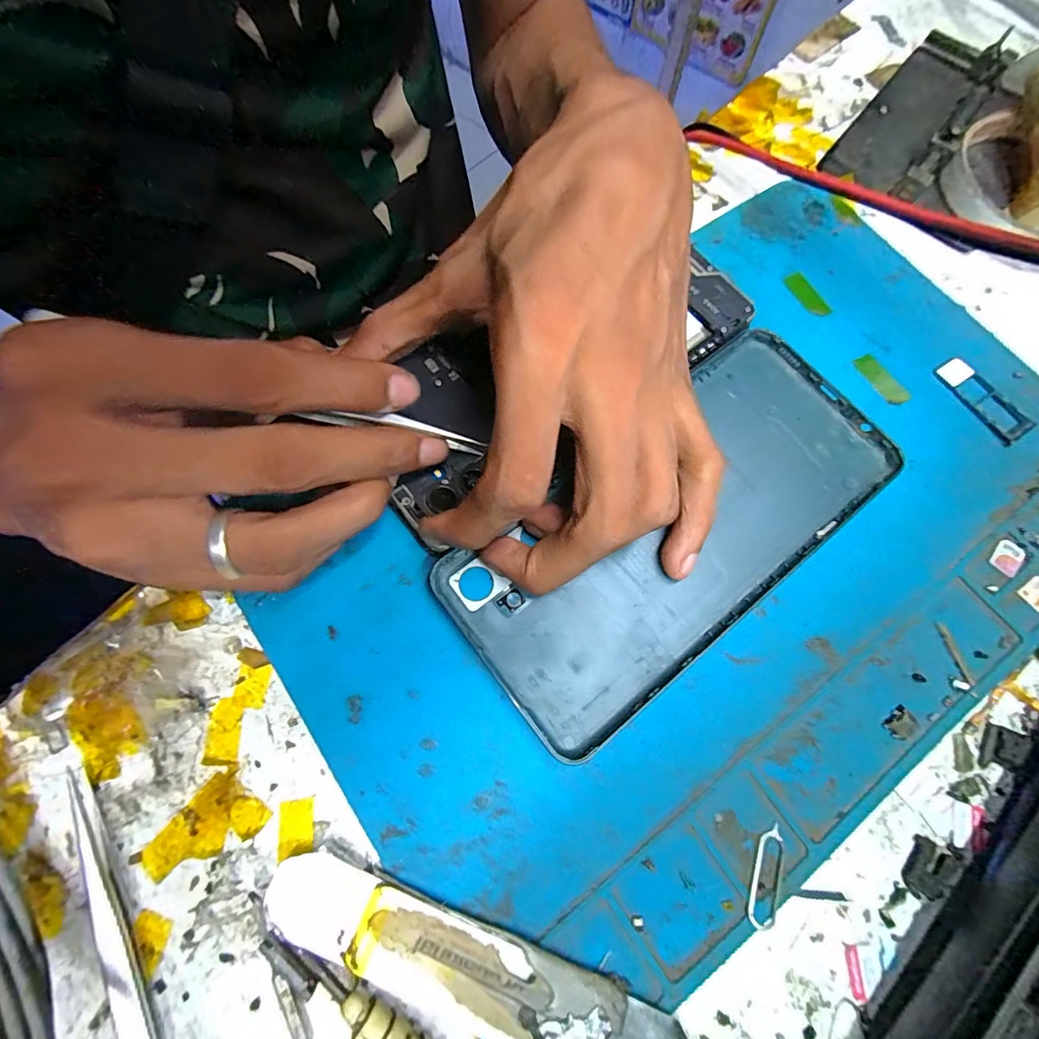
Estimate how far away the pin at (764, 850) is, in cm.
12.8
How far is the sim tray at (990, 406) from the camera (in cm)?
17.6
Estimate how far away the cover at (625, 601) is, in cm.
15.7
